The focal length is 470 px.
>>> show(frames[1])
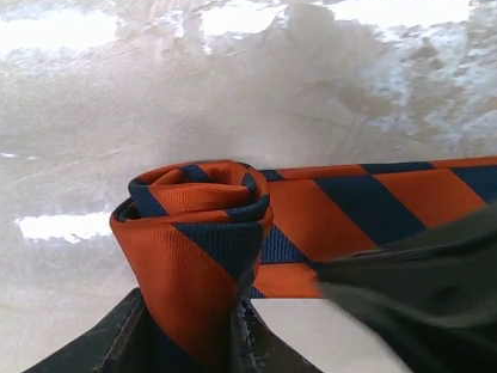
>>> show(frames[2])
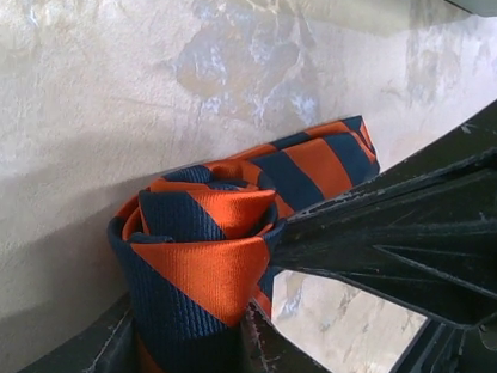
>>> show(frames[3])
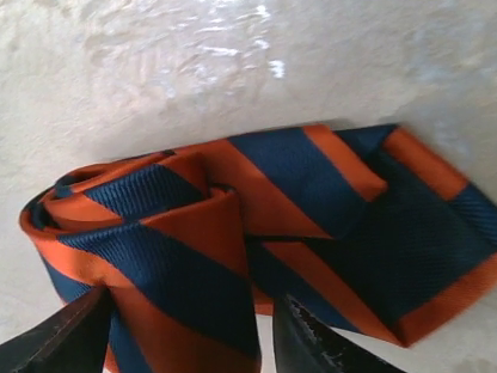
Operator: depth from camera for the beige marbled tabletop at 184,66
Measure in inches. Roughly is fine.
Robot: 6
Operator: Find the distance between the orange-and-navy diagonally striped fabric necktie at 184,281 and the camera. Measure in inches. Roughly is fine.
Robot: 5
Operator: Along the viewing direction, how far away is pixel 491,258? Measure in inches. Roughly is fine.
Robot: 5
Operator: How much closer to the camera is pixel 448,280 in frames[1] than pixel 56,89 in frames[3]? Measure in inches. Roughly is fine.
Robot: 3
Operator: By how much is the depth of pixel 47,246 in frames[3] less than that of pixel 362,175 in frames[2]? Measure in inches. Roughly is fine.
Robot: 5
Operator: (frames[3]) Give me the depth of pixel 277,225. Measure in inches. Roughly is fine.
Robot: 6
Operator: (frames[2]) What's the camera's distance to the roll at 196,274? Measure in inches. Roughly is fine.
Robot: 4
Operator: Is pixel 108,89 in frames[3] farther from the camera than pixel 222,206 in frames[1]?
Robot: Yep
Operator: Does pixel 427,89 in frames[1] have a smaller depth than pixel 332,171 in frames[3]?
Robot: Nope
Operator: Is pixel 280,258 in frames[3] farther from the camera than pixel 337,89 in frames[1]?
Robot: Nope
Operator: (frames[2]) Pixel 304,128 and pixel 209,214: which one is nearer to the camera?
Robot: pixel 209,214
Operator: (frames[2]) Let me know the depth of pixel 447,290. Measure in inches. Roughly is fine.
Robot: 7
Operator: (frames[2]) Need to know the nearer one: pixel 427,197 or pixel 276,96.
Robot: pixel 427,197
